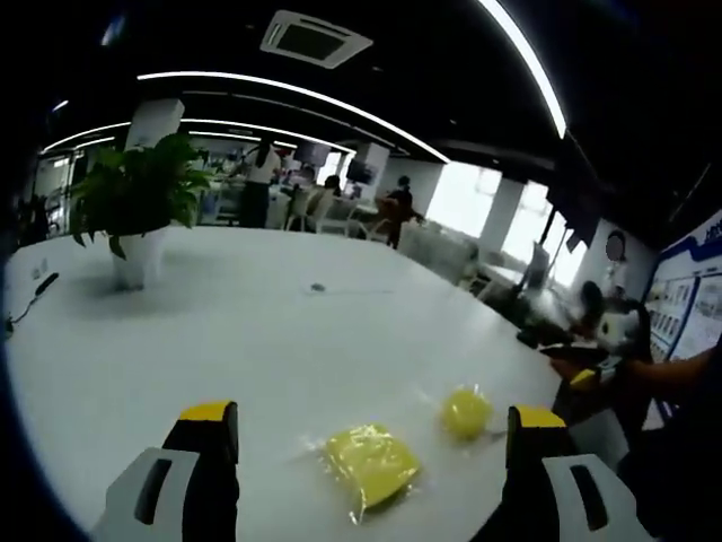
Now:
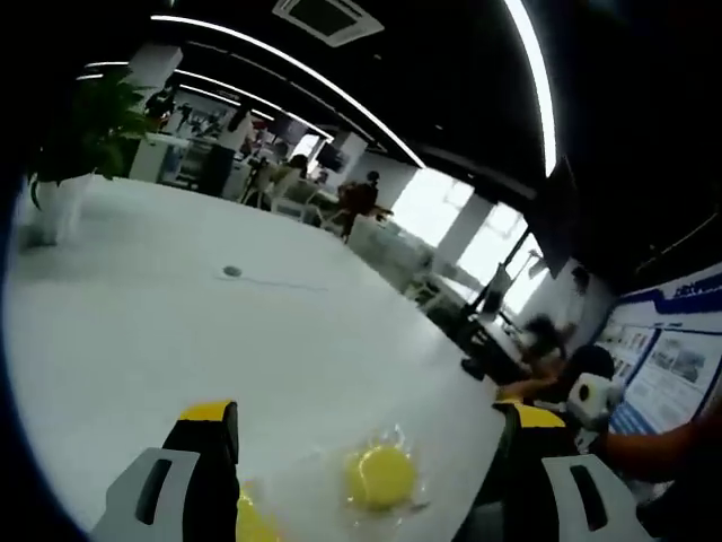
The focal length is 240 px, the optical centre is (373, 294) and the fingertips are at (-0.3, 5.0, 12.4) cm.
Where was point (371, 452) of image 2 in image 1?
[458, 394]
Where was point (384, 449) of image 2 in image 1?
[466, 392]
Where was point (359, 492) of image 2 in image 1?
[453, 423]
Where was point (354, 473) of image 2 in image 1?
[448, 409]
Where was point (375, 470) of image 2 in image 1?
[462, 404]
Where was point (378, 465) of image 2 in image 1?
[464, 401]
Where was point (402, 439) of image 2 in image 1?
[476, 387]
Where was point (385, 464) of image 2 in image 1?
[468, 400]
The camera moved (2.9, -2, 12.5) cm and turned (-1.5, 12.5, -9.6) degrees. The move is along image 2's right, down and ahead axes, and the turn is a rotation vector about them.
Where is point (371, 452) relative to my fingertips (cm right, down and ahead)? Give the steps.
Match in image 1: (458, 394)
Lens distortion: too large to triangulate
Depth by eye ~ 22.7 cm
Right of the camera ~ -0.2 cm
Down from the camera ~ 17.7 cm
Offset = (right, down, depth) - fingertips = (-0.2, 17.7, 22.7) - (-0.3, 5.0, 12.4) = (0.1, 12.7, 10.3) cm
Would closing now pinch that exact spot? no
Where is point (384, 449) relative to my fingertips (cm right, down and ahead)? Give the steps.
Match in image 1: (466, 392)
Lens distortion: too large to triangulate
Depth by eye ~ 23.5 cm
Right of the camera ~ 1.3 cm
Down from the camera ~ 18.0 cm
Offset = (right, down, depth) - fingertips = (1.3, 18.0, 23.5) - (-0.3, 5.0, 12.4) = (1.6, 13.0, 11.1) cm
Would closing now pinch that exact spot? no
